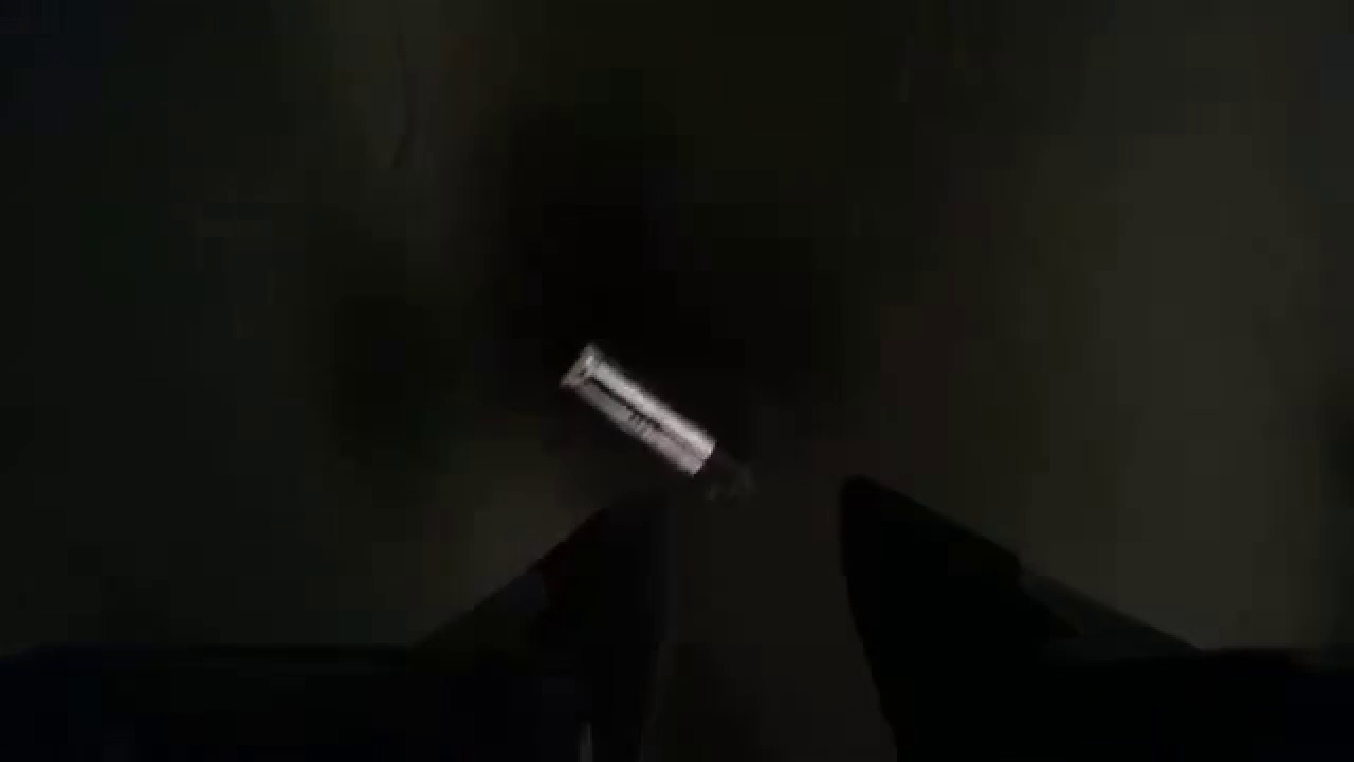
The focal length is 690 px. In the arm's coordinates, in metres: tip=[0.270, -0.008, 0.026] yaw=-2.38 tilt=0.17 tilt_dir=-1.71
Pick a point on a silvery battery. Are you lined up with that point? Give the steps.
Silvery battery: at (599, 382)
Going straight down, the gripper lands at: (716, 436)
Offset right in the picture ≈ -0.023 m
Offset up in the picture ≈ 0.012 m
Picture right, in the arm's axes = (cos(yaw), sin(yaw)) = (cos(-2.38), sin(-2.38)) = (-0.724, -0.690)
Picture up, in the arm's axes = (-sin(yaw), cos(yaw)) = (0.690, -0.724)
Move = offset right · picture right + offset up · picture up = -0.023 · (-0.724, -0.690) + 0.012 · (0.690, -0.724) = (0.025, 0.007) m
New position = tip + move = (0.270, -0.008) + (0.025, 0.007) = (0.295, -0.001) m
Distance to move = √(0.025² + 0.007²) = 0.026 m
Lined up (within 0.02 m)? 0.026 ≥ 0.02, so no
